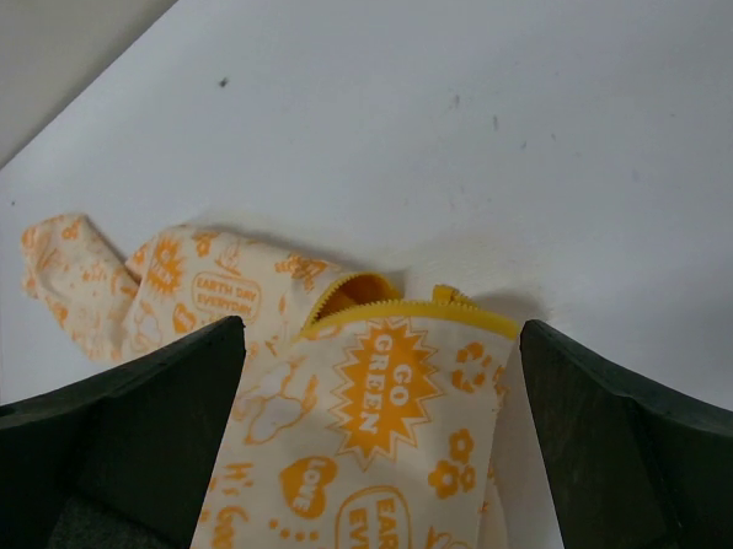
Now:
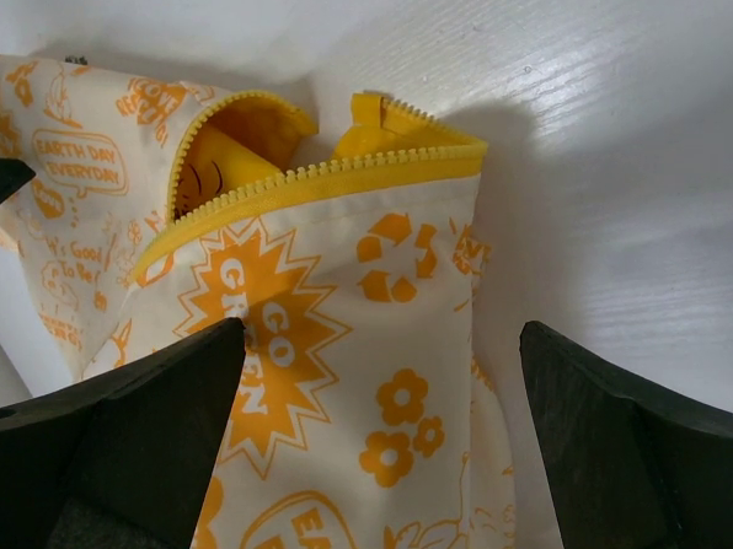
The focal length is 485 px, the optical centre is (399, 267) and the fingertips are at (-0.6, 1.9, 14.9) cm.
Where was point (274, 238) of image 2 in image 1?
[415, 331]
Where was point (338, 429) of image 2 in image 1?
[421, 452]
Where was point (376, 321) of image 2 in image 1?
[457, 396]
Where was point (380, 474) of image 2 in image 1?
[439, 489]
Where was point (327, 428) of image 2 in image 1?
[413, 450]
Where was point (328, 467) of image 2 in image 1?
[407, 475]
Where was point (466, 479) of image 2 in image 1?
[478, 525]
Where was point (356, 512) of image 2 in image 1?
[417, 509]
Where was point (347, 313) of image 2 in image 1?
[444, 384]
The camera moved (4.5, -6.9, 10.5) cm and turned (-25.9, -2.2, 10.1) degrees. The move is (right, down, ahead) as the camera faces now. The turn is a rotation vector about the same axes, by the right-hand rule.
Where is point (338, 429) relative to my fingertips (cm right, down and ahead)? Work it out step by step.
Same point in image 1: (421, 452)
Lens distortion: small
With the camera's turn undone = (421, 452) rotated by (25.9, 2.2, -10.1) degrees = (449, 218)
Shift in y = 218 - 429 = -211 px
Pixels from centre = 218 - 267 = -49 px
Depth = (focal length * move down - pixels from centre * move ahead) / shift = (485 * (-6.9) - (-49) * 10.5) / (-211) = (-3346.5 - (-514.5)) / (-211) = -2832 / (-211) = 13.4 cm
Right of the camera = (x - centre x) * depth / focal length = (338 - 399) * 13.4 / 485 = -1.7 cm
Down from the camera = (y - centre y) * depth / focal length = (429 - 267) * 13.4 / 485 = 4.5 cm
From the fingertips = (right, down, depth) - fingertips = (-1.7, 4.5, 13.4) - (-0.6, 1.9, 14.9) = (-1.1, 2.6, -1.5) cm
Between the fingers? maybe
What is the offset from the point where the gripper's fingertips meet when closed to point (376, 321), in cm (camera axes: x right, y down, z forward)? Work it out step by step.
Same point in image 1: (457, 396)
Lens distortion: small
With the camera's turn undone = (457, 396) rotated by (25.9, 2.2, -10.1) degrees = (478, 160)
Shift in y = 160 - 321 = -161 px
Pixels from centre = 160 - 267 = -107 px
Depth = (focal length * move down - pixels from centre * move ahead) / shift = (485 * (-6.9) - (-107) * 10.5) / (-161) = (-3346.5 - (-1123.5)) / (-161) = -2223 / (-161) = 13.8 cm
Right of the camera = (x - centre x) * depth / focal length = (376 - 399) * 13.8 / 485 = -0.7 cm
Down from the camera = (y - centre y) * depth / focal length = (321 - 267) * 13.8 / 485 = 1.5 cm
From the fingertips = (right, down, depth) - fingertips = (-0.7, 1.5, 13.8) - (-0.6, 1.9, 14.9) = (-0.1, -0.4, -1.1) cm
Between the fingers? maybe
